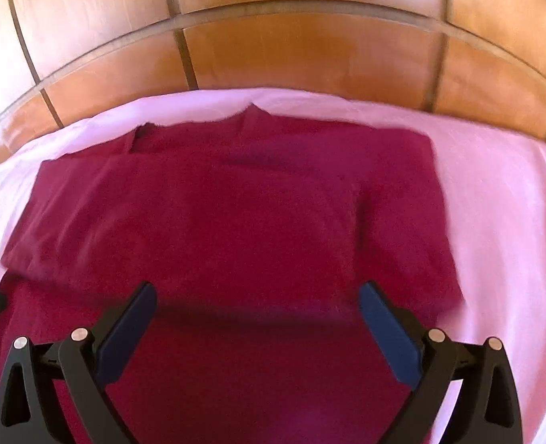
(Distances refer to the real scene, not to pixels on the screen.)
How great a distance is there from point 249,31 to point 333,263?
296 mm

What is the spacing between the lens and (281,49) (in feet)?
0.873

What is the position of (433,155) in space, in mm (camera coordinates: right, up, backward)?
(143, 57, -179)

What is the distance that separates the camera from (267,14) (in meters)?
0.227

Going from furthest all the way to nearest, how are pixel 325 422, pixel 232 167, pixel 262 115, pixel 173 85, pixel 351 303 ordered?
pixel 173 85
pixel 262 115
pixel 232 167
pixel 351 303
pixel 325 422

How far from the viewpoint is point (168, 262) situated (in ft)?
0.446

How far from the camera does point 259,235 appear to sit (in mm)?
143

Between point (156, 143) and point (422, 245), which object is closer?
point (422, 245)

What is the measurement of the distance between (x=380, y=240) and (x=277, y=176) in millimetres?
79

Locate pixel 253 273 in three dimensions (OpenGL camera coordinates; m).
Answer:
(-0.010, -0.028, -0.132)

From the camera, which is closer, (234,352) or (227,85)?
(234,352)

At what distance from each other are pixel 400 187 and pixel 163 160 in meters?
0.181

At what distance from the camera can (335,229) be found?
0.477 feet

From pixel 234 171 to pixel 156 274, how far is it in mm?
87

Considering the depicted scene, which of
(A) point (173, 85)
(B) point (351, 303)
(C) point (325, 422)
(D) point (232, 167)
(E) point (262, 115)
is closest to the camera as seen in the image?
(C) point (325, 422)

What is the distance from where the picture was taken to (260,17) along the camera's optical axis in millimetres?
230

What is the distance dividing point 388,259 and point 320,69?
0.893ft

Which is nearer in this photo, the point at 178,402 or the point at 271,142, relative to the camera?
the point at 178,402

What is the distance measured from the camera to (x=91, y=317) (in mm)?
125

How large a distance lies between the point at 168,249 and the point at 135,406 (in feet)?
0.331

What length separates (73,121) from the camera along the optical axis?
34.8 centimetres

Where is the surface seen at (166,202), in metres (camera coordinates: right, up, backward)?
(-0.074, 0.014, -0.159)

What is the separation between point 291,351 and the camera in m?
0.115
